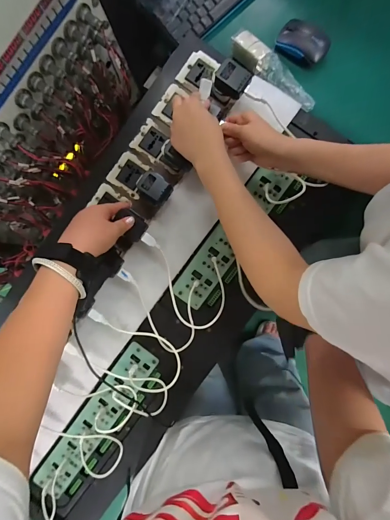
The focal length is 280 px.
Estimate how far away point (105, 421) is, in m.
0.497
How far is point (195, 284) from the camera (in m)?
0.444
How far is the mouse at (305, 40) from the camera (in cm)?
51.5
